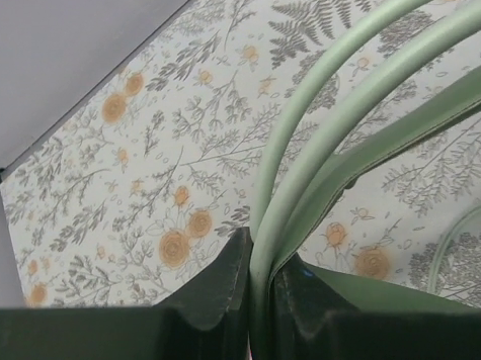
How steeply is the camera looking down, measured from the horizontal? 58 deg.
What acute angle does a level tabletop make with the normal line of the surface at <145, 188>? 90 deg.
